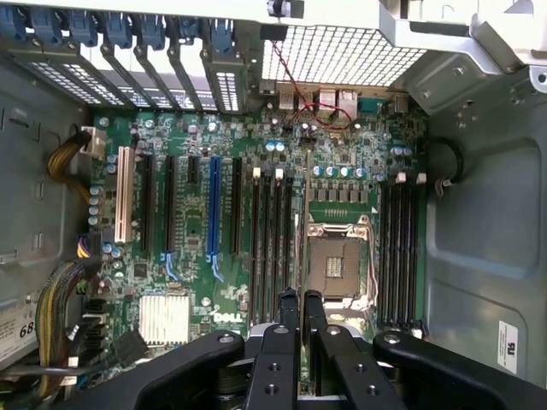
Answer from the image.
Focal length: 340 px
Query: Find the depth of the socket at pixel (335, 264). (in cm) Leave out the unit.
Result: 32.3
Query: Looking from the camera, how much further away is pixel (156, 311) than pixel (476, 307), in cm? Leave out the unit.
Result: 5.0
Query: Find the depth of pixel (114, 89). (in cm) Leave out the unit.
Result: 26.7
Query: Which has the larger distance to the camera, pixel (214, 40) or pixel (431, 228)?
Result: pixel (431, 228)
Query: What's the depth to pixel (97, 27), in cm? Leave out the unit.
Result: 19.6
Query: Camera distance of pixel (224, 226), in cm? Leave out the unit.
Result: 31.8
Query: what's the real distance the socket at pixel (335, 264) to pixel (224, 226)
(in cm) Leave out the unit.
Result: 11.2
